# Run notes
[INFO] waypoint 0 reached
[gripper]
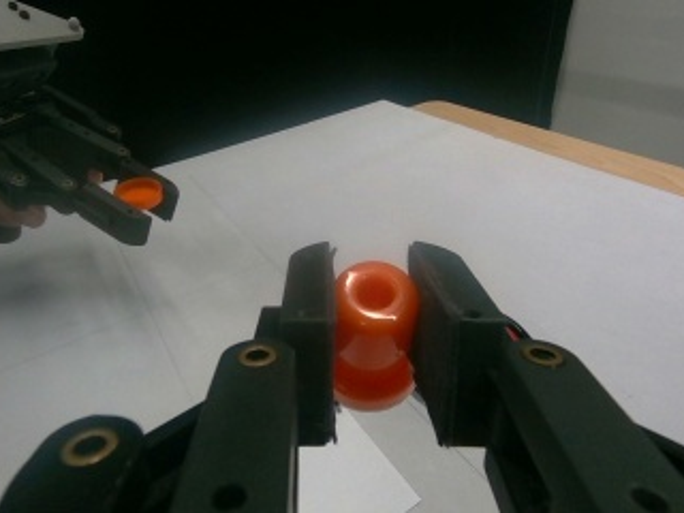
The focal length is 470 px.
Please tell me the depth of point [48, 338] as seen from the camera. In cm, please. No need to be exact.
The camera sees point [48, 338] at a depth of 30 centimetres.
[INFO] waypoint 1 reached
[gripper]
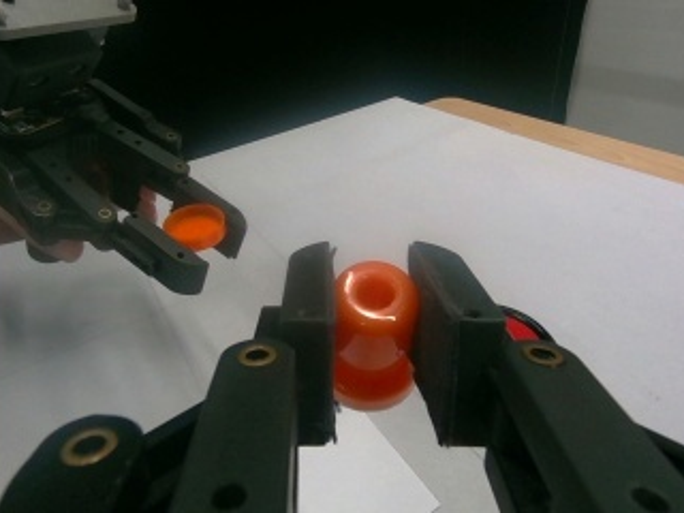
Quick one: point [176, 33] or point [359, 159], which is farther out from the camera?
Of point [359, 159] and point [176, 33], the more remote from the camera is point [176, 33].
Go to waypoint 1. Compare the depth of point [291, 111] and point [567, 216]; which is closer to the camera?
Weighing point [291, 111] against point [567, 216] for camera distance, the nearer is point [567, 216].
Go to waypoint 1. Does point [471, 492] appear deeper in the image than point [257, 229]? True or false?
False
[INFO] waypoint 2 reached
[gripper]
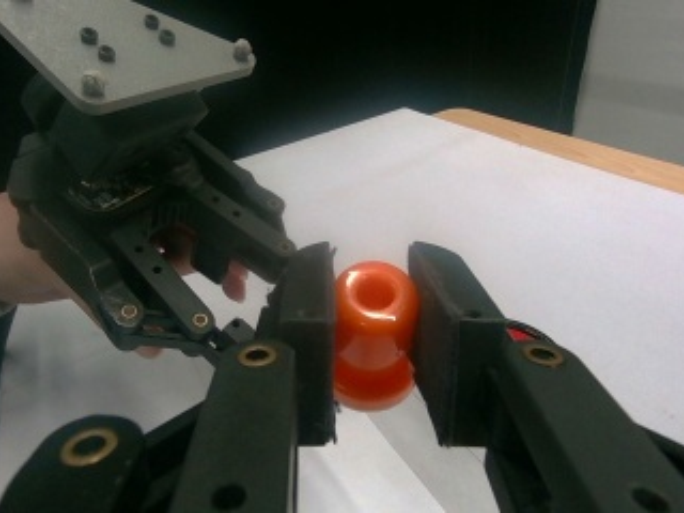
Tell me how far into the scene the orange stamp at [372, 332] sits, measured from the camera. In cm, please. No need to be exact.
By my estimate, the orange stamp at [372, 332] is 9 centimetres from the camera.
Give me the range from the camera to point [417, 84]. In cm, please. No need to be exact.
The camera sees point [417, 84] at a depth of 118 centimetres.
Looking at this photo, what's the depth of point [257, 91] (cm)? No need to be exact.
Measured from the camera, point [257, 91] is 94 centimetres away.
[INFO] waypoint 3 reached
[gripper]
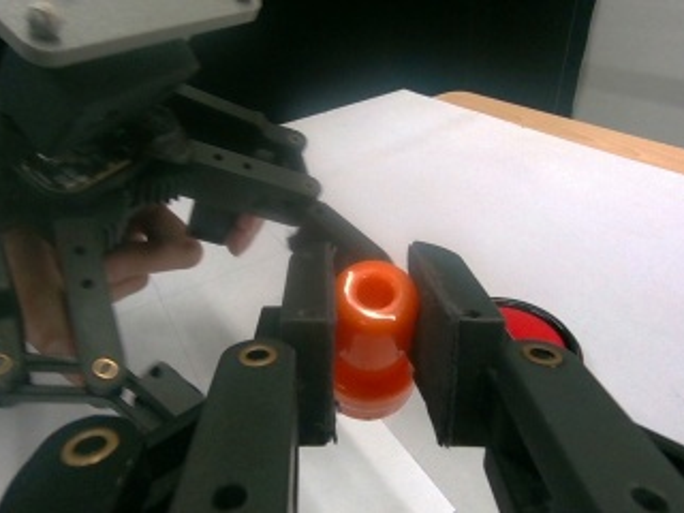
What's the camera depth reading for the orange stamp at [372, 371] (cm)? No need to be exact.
Relative to the camera, the orange stamp at [372, 371] sits at a depth of 9 centimetres.
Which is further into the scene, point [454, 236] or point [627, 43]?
Of point [454, 236] and point [627, 43], the one with the larger depth is point [627, 43].
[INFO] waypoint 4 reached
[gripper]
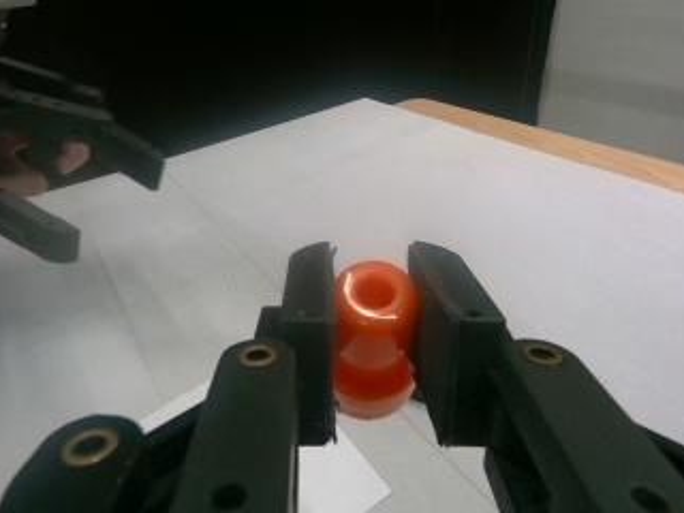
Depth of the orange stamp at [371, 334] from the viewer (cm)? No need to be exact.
By my estimate, the orange stamp at [371, 334] is 9 centimetres from the camera.
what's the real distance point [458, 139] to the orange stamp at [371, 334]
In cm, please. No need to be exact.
Measured point to point, point [458, 139] and the orange stamp at [371, 334] are 44 centimetres apart.
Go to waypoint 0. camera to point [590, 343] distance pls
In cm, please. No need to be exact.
Point [590, 343] appears at a camera distance of 26 centimetres.
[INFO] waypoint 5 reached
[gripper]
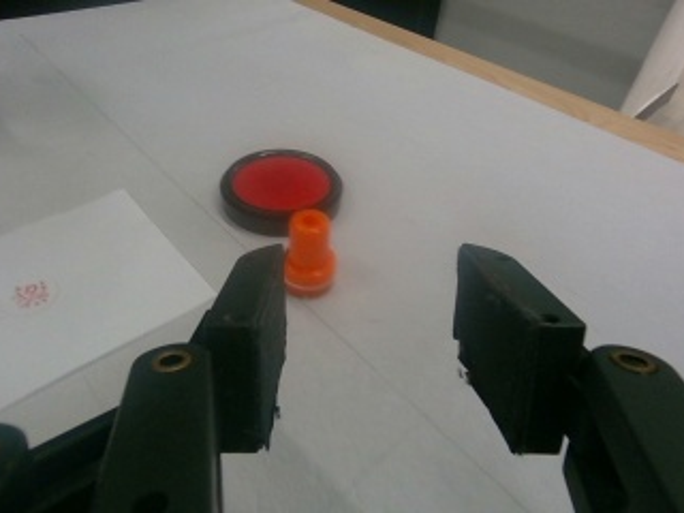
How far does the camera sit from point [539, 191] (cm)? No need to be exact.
The z-distance from the camera to point [539, 191] is 30 centimetres.
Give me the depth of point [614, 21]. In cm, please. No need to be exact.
Point [614, 21] has a depth from the camera of 143 centimetres.
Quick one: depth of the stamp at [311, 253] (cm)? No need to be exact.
The depth at the stamp at [311, 253] is 20 centimetres.
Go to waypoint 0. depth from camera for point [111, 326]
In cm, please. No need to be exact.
The distance between the lens and point [111, 326] is 30 centimetres.
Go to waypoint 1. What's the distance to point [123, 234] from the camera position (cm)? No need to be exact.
Point [123, 234] has a depth from the camera of 19 centimetres.
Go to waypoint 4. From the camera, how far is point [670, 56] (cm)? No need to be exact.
From where the picture was taken, point [670, 56] is about 140 centimetres away.
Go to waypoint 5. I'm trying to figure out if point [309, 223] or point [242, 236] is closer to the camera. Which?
Between point [309, 223] and point [242, 236], the lens is nearest to point [309, 223].
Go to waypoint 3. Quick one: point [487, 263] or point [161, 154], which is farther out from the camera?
Of point [161, 154] and point [487, 263], the one with the larger depth is point [487, 263].
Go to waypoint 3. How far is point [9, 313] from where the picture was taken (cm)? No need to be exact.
Point [9, 313] has a depth from the camera of 11 centimetres.
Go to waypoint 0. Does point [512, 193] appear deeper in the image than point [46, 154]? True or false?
True
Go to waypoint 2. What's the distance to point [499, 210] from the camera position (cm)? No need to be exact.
From the lens, point [499, 210] is about 39 centimetres away.
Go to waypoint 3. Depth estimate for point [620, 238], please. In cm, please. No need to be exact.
Point [620, 238] has a depth from the camera of 31 centimetres.
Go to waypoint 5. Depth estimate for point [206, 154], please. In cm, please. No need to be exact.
Point [206, 154] is at a depth of 30 centimetres.
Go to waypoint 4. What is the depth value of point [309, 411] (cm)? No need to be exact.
Point [309, 411] has a depth from the camera of 8 centimetres.
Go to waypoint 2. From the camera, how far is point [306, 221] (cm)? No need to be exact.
Relative to the camera, point [306, 221] sits at a depth of 41 centimetres.
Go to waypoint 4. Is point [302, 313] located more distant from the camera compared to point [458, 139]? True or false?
False
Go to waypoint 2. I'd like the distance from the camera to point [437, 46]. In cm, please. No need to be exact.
The distance from the camera to point [437, 46] comes out to 118 centimetres.
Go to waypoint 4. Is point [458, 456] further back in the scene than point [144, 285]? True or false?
False
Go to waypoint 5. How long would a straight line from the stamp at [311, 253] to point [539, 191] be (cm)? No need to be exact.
Measured point to point, the stamp at [311, 253] and point [539, 191] are 17 centimetres apart.
